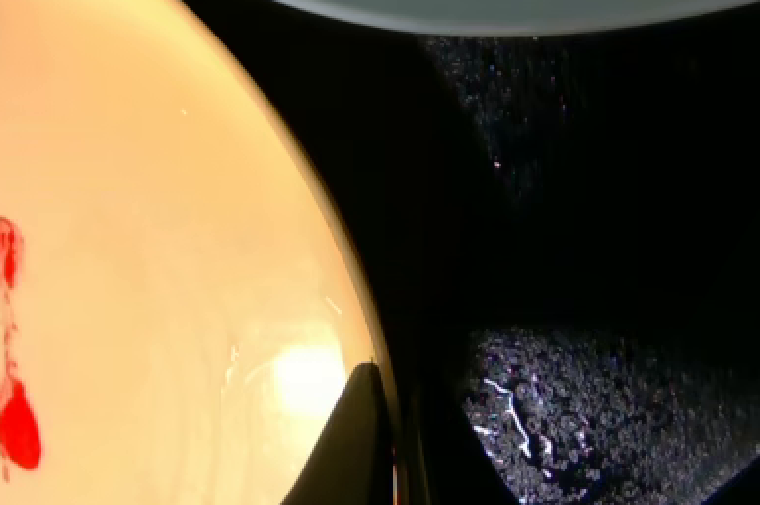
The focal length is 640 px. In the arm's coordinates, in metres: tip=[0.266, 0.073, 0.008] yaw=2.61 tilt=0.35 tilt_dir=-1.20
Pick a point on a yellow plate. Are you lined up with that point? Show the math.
Yellow plate: at (52, 221)
Where the gripper would land: (399, 371)
Error right in the picture: about -0.059 m
Error up in the picture: about 0.023 m
Picture right, in the arm's axes = (cos(yaw), sin(yaw)) = (cos(2.61), sin(2.61)) = (-0.862, 0.507)
Picture up, in the arm's axes = (-sin(yaw), cos(yaw)) = (-0.507, -0.862)
Move = error right * picture right + error up * picture up = -0.059 * (-0.862, 0.507) + 0.023 * (-0.507, -0.862) = (0.039, -0.050) m
New position = tip + move = (0.266, 0.073) + (0.039, -0.050) = (0.305, 0.023) m
Distance to move = sqrt(0.039^2 + (-0.050)^2) = 0.063 m
Lined up (within 0.02 m)? 0.063 >= 0.02, so no
